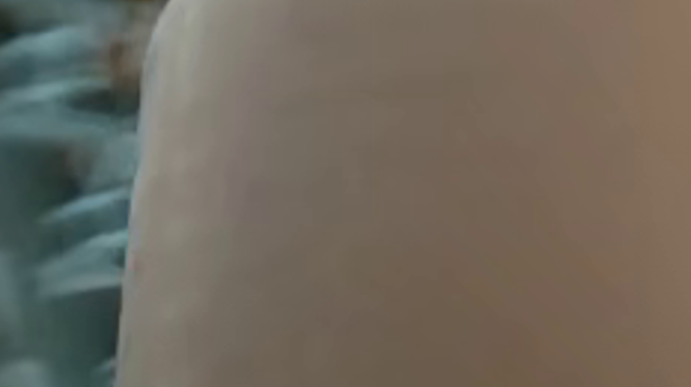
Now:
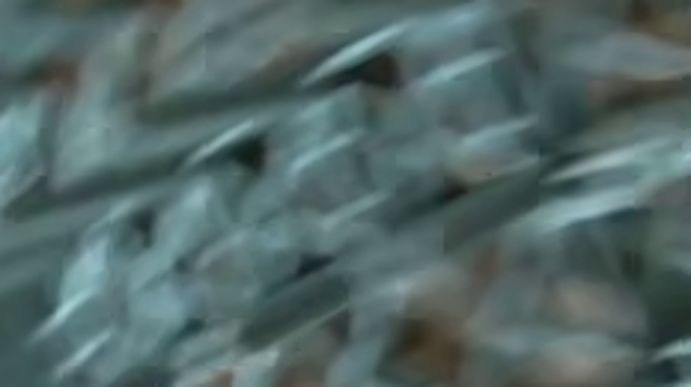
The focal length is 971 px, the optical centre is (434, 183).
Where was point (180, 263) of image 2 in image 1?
hidden
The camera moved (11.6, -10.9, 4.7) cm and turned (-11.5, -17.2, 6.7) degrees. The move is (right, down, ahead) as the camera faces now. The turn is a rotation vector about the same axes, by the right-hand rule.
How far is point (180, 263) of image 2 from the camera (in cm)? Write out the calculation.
In image 1: hidden, so can't triangulate
Depth by eye: about 30.4 cm
